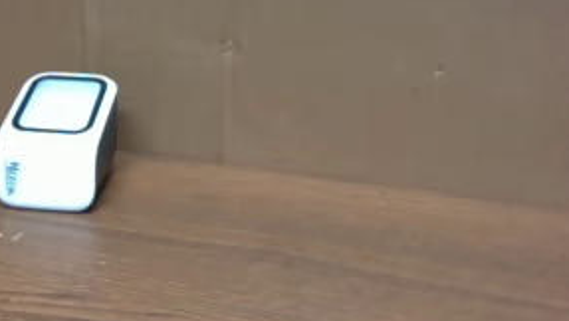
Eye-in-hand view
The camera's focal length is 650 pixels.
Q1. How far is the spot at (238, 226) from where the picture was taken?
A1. The spot at (238, 226) sits about 53.3 centimetres away.

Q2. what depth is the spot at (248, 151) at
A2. It's 64.8 centimetres away.

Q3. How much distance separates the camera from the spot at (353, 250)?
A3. It's roughly 51.4 centimetres from the lens.

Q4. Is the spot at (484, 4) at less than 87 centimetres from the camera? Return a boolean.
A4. True

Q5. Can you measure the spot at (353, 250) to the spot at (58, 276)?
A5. It comes to 22.7 centimetres.

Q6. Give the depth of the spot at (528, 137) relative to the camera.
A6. The depth is 59.4 centimetres.

